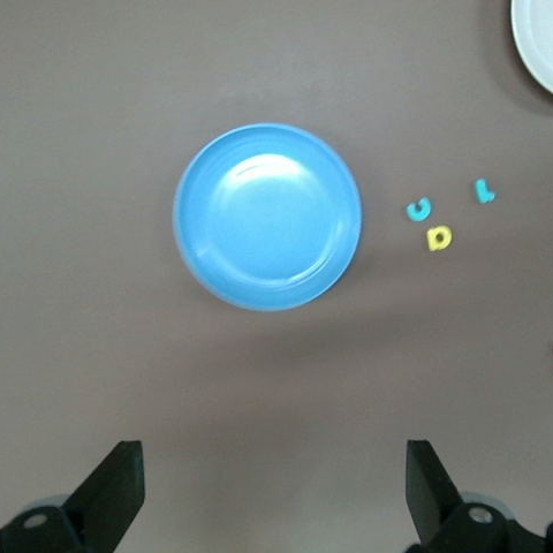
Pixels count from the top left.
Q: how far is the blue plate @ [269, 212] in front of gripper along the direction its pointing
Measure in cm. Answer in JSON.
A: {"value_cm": 33.9}
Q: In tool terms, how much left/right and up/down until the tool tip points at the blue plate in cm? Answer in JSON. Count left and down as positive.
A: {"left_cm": 2.9, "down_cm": -10.9}
